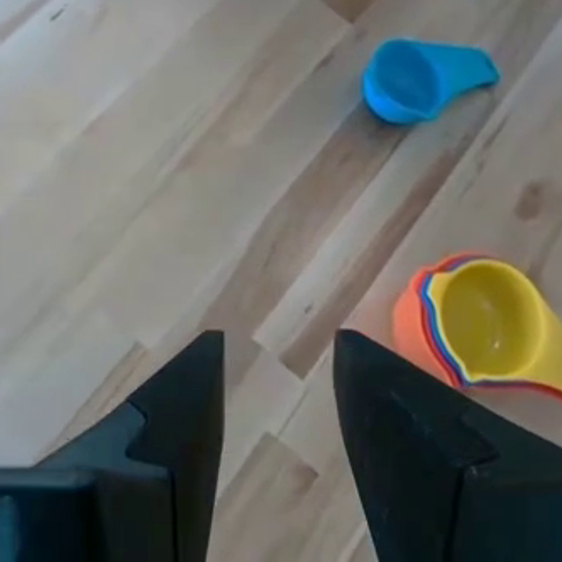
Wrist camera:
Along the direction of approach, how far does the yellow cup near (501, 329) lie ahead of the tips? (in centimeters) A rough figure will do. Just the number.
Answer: 22
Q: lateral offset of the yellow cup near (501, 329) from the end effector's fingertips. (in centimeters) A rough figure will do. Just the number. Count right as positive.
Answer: +16
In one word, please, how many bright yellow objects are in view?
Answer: One
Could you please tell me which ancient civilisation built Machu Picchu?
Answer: The Inca
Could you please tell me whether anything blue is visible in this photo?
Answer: Yes, something blue is visible.
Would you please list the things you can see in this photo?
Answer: Colourful measuring cups or scoops, a wood-look surface, black gripper fingers
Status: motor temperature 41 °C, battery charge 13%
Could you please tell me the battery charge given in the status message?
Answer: 13%
